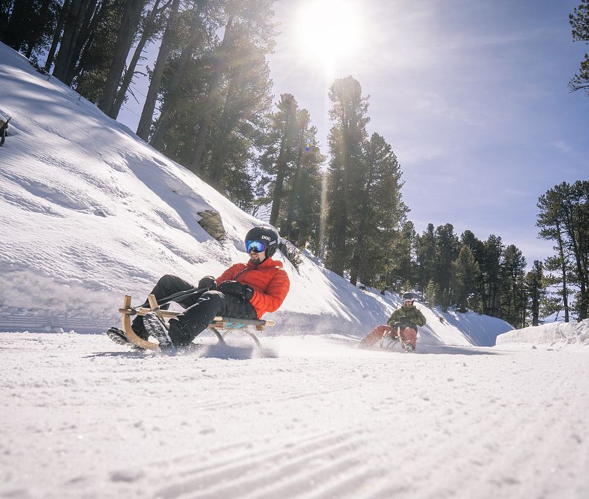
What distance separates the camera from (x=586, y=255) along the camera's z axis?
86.5ft

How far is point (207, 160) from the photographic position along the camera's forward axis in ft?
74.0

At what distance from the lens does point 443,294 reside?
161 feet

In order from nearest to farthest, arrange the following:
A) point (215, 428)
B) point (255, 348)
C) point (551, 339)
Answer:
point (215, 428) < point (255, 348) < point (551, 339)

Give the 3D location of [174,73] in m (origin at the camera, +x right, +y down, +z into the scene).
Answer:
(-7.51, -10.97, 19.92)

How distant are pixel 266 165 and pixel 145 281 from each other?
23634mm

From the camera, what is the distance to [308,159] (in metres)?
28.0

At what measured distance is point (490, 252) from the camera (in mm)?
55938

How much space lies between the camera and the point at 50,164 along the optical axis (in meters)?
5.83

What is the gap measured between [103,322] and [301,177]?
80.4ft

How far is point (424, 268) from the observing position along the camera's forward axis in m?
55.5

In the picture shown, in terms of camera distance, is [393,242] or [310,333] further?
[393,242]

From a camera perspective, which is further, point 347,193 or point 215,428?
point 347,193

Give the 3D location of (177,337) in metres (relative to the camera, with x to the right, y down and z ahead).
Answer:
(-1.06, 0.79, 2.89)

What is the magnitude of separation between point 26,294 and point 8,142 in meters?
4.06

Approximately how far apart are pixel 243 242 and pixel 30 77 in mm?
9404

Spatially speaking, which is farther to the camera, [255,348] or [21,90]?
[21,90]

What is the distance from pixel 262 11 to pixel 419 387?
862 inches

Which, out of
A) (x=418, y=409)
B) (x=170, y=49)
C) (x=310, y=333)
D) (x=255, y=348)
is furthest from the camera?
(x=170, y=49)

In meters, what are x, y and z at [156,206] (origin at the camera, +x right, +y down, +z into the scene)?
(-3.16, -0.97, 7.30)

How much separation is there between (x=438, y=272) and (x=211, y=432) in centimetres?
5850

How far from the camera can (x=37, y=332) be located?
322 cm

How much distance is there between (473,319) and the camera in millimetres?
40594
